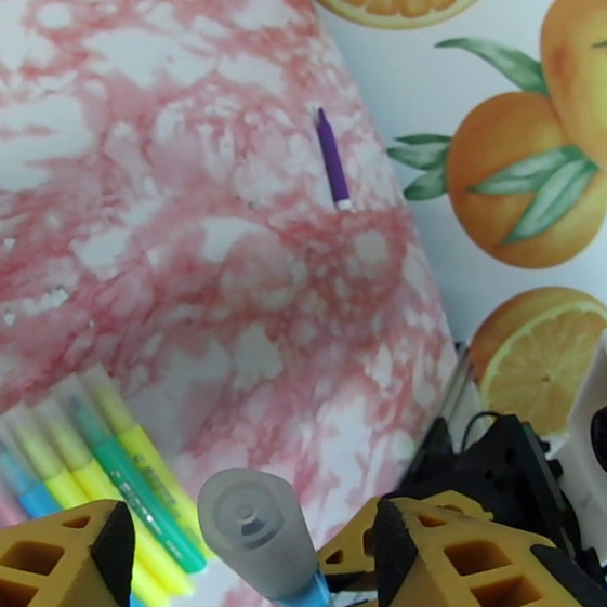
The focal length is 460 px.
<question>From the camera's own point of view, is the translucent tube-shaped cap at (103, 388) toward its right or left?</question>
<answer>left</answer>
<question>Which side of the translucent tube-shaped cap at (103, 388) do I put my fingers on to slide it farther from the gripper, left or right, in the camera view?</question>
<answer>right</answer>
